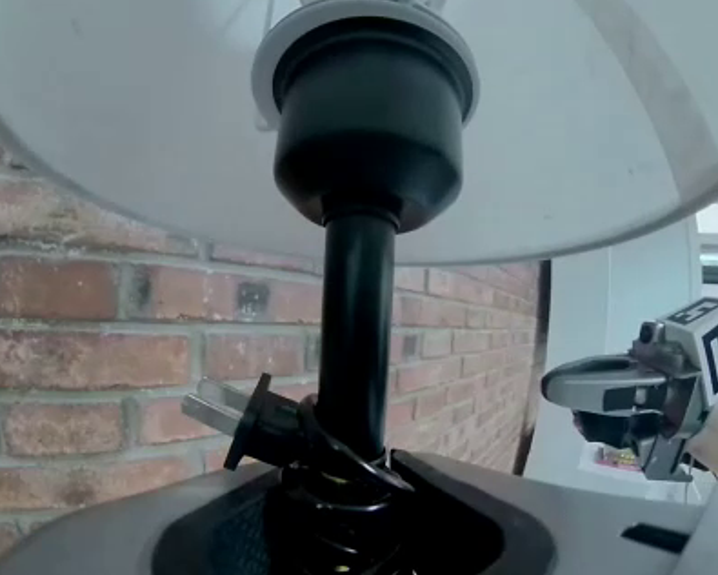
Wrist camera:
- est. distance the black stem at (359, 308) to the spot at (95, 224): 24.0 cm
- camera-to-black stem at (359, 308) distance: 7.7 cm
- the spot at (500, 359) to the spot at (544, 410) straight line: 58.0 cm
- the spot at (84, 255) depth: 16.3 cm
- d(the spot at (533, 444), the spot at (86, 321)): 156.0 cm
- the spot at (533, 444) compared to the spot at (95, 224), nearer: The spot at (95, 224)
